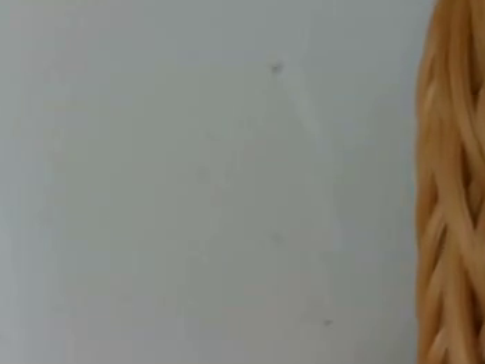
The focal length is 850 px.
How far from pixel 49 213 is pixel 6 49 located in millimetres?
31

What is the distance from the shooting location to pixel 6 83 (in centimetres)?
16.0

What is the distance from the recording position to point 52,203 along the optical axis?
16.1 cm

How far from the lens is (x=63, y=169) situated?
162 millimetres

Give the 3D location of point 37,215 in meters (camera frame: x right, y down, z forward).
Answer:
(-0.038, 0.006, 0.160)

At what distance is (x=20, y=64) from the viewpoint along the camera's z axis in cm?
16.1

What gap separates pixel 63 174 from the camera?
162 mm

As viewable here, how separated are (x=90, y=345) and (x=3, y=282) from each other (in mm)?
20

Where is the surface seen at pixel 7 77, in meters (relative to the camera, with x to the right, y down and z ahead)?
(-0.044, -0.019, 0.161)

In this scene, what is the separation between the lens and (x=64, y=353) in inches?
6.19

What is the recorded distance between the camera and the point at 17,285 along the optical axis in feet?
0.513

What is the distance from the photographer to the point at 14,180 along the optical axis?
0.522 feet

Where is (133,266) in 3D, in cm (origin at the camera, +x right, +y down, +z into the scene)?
(-2.1, 1.7, 16.5)

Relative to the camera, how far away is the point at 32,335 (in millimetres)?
155
